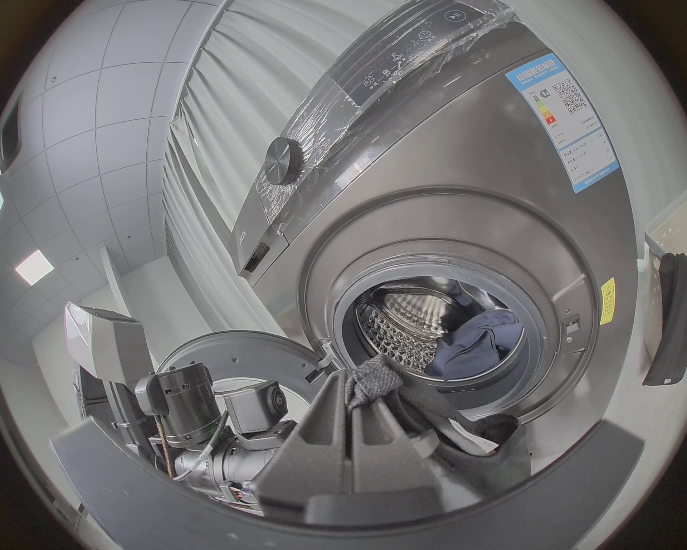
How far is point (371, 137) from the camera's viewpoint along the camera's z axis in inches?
5.72

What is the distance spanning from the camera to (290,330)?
1.295ft

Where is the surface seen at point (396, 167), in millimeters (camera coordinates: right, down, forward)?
(47, -97, 149)

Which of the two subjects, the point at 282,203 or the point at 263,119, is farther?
the point at 263,119

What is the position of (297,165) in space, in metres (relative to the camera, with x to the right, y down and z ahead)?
(-0.052, -0.123, 0.188)

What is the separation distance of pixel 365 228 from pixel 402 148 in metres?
0.093

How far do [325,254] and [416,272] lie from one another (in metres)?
0.124

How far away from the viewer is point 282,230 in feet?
0.842

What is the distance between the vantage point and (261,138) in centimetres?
82.2

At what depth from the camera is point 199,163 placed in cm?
110.4

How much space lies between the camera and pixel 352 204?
190 millimetres

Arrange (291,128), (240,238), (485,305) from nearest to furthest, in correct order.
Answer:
(291,128)
(240,238)
(485,305)

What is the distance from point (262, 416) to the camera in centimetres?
9.6

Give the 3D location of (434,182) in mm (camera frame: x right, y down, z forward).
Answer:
(77, -79, 140)

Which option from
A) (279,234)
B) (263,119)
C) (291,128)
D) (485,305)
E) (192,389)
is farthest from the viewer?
(263,119)

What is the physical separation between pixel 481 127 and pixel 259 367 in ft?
1.407

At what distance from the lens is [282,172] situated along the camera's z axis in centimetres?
19.0

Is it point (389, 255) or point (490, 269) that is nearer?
point (490, 269)

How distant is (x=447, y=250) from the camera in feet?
0.553

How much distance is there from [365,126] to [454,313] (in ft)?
1.756

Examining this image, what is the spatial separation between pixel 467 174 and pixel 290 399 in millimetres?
422

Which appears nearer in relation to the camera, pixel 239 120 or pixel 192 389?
pixel 192 389

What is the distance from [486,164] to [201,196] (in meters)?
1.802
